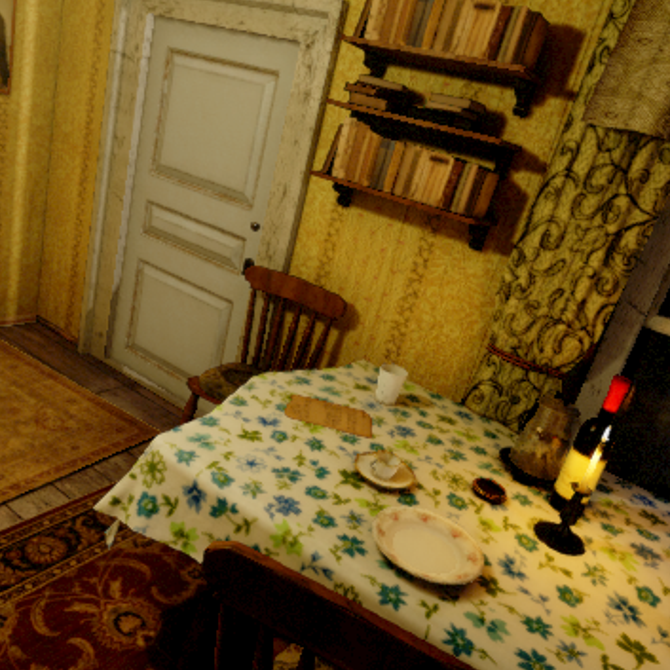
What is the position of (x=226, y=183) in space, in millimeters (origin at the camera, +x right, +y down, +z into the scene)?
(-600, -835, 3361)

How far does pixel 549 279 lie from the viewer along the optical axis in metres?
2.34

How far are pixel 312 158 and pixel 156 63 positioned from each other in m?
1.27

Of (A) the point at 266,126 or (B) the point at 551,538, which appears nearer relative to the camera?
(B) the point at 551,538

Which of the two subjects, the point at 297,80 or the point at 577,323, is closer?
the point at 577,323

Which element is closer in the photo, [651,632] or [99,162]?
[651,632]

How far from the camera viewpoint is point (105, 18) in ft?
11.8

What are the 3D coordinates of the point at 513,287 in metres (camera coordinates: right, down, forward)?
(0.70, -0.18, 2.40)

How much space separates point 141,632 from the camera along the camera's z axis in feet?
7.04

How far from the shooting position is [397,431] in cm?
221

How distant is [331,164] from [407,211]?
402 mm

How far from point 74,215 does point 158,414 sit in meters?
1.49

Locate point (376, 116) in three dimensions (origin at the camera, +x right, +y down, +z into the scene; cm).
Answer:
(18, -95, 269)

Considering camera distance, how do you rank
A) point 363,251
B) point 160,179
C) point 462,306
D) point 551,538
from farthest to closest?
1. point 160,179
2. point 363,251
3. point 462,306
4. point 551,538

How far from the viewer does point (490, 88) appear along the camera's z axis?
2.50 m

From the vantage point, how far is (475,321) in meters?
2.68

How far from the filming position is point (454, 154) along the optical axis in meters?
2.62

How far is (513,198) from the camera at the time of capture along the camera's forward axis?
2515 millimetres

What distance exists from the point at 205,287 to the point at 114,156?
40.4 inches

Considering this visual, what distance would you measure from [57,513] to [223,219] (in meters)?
1.74

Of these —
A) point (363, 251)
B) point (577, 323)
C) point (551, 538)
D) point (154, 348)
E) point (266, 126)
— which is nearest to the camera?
point (551, 538)

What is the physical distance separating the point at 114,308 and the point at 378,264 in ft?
6.61

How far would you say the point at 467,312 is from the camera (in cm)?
269
